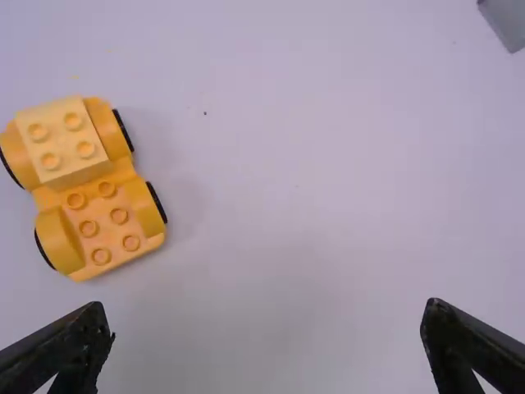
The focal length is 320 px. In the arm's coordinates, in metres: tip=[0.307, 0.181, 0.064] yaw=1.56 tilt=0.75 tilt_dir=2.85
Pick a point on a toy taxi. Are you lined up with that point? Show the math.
Toy taxi: pixel (82, 185)
Where the gripper would land if it went straight down: (222, 303)
Offset right in the picture ≈ -0.079 m
Offset up in the picture ≈ 0.062 m
Picture right, in the arm's axes = (cos(yaw), sin(yaw)) = (cos(1.56), sin(1.56)) = (0.011, 1.000)
Picture up, in the arm's axes = (-sin(yaw), cos(yaw)) = (-1.000, 0.011)
Move = offset right × picture right + offset up × picture up = -0.079 × (0.011, 1.000) + 0.062 × (-1.000, 0.011) = (-0.063, -0.078) m
Target = tip + move = (0.307, 0.181) + (-0.063, -0.078) = (0.244, 0.103) m
Length of the move = √((-0.063)² + (-0.078)²) = 0.100 m
Lined up (within 0.02 m)? 0.100 ≥ 0.02, so no
